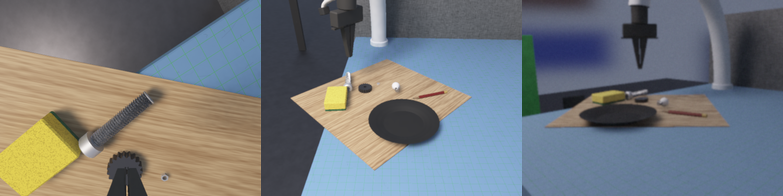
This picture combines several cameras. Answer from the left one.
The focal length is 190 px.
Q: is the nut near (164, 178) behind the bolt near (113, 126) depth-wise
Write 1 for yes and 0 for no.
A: 1
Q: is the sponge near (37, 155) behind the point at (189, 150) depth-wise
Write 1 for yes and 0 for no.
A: 0
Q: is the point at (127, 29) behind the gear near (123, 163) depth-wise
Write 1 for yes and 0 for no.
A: 1
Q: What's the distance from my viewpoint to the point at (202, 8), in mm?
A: 830 millimetres
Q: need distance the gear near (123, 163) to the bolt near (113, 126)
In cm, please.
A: 6 centimetres
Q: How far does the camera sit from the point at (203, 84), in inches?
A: 9 inches
